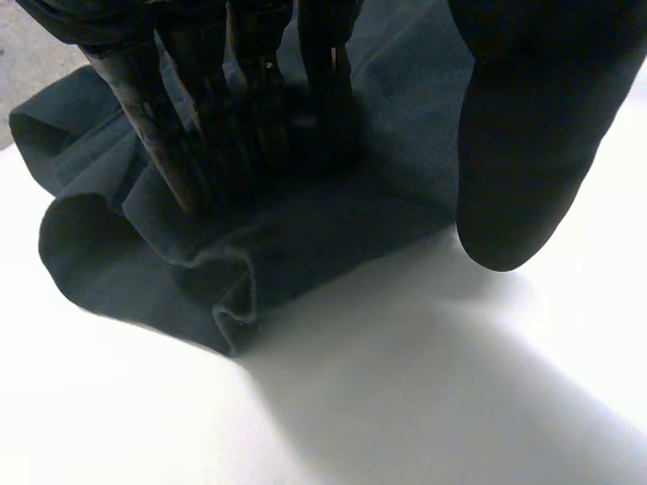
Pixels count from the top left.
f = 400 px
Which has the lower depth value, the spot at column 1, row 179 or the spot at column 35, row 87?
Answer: the spot at column 1, row 179
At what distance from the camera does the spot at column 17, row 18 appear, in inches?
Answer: around 22.3 inches
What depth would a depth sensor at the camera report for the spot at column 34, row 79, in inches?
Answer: around 23.7 inches
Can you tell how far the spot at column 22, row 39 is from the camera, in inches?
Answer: around 22.7 inches
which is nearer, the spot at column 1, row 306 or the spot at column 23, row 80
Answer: the spot at column 1, row 306
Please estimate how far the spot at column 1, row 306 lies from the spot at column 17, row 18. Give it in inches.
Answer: around 21.7 inches
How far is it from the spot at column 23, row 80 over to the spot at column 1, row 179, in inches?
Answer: around 9.0 inches
